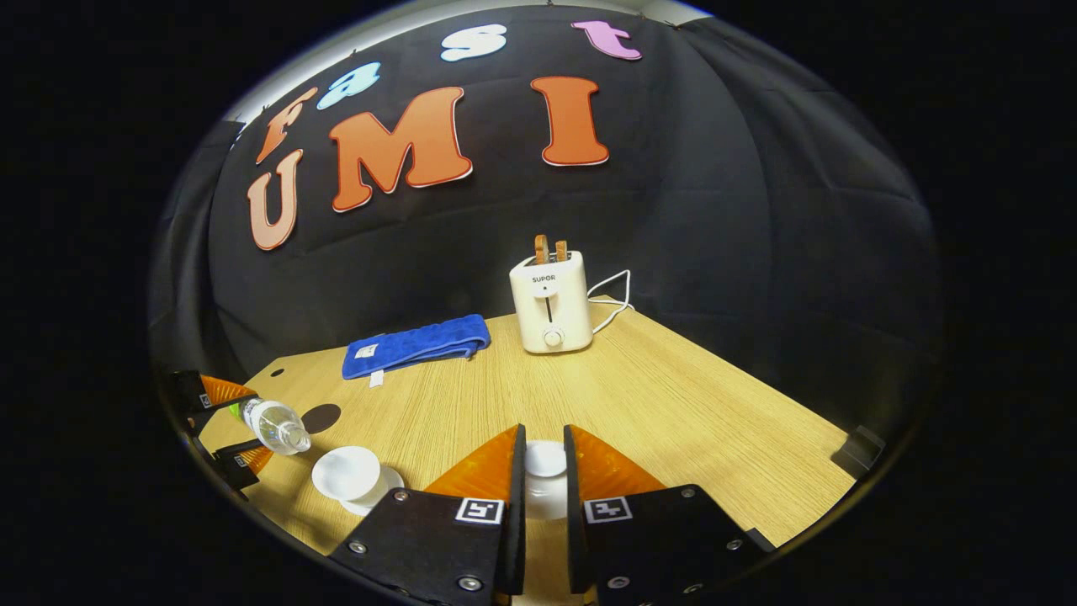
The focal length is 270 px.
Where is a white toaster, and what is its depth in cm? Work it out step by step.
Pixel: (548, 283)
Edges: (516, 309), (586, 298)
Apparent size = √((586 − 516)² + (309 − 298)²) = 71 px
Physical size ≈ 12.0 cm
Distance from the camera = focal length × physical size / apparent size = 270 × 12.0 / 71 = 45.6 cm
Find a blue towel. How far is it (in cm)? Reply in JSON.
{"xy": [450, 339], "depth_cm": 53.4}
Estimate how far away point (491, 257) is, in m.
0.619
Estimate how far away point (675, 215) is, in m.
0.610
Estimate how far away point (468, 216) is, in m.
0.567
